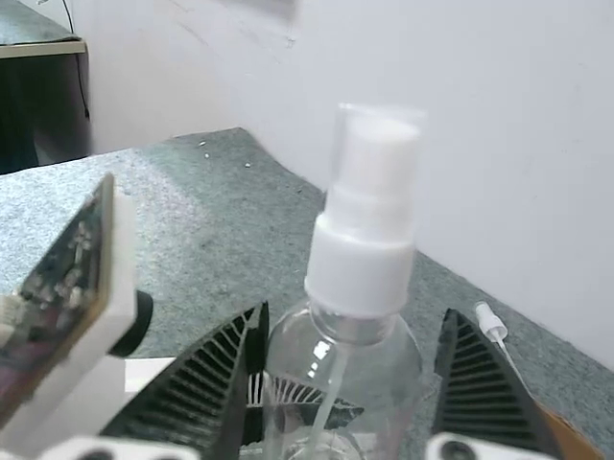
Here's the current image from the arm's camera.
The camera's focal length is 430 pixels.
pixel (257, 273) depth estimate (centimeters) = 46.5
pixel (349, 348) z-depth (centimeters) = 10.5
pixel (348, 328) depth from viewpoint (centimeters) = 10.4
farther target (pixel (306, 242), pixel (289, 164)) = pixel (289, 164)
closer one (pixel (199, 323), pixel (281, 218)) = pixel (199, 323)
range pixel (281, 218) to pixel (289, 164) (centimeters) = 15.7
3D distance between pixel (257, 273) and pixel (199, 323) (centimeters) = 9.0
